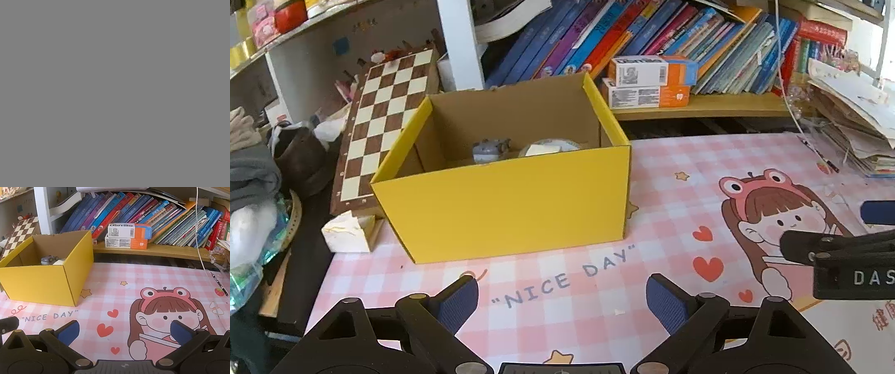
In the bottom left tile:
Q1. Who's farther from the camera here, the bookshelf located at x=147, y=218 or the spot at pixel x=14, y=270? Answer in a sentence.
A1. Between the bookshelf located at x=147, y=218 and the spot at pixel x=14, y=270, the more distant from the lens is the bookshelf located at x=147, y=218.

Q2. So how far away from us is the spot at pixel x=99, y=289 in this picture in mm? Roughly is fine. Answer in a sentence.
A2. The z-distance from the camera to the spot at pixel x=99, y=289 is 376 mm.

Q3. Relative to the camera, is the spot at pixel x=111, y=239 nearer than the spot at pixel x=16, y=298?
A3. no

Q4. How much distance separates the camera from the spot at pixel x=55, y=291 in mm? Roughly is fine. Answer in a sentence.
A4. From the lens, the spot at pixel x=55, y=291 is about 298 mm away.

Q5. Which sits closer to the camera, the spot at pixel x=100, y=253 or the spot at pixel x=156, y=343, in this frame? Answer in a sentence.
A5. Comparing the spot at pixel x=100, y=253 with the spot at pixel x=156, y=343, the nearer to the camera is the spot at pixel x=156, y=343.

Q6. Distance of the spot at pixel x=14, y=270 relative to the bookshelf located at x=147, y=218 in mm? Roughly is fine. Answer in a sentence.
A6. Measured in 3D, the distance from the bookshelf located at x=147, y=218 to the spot at pixel x=14, y=270 is 441 mm.

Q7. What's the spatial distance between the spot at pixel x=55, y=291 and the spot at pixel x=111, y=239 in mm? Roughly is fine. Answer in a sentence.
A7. Measured in 3D, the distance from the spot at pixel x=55, y=291 to the spot at pixel x=111, y=239 is 260 mm.

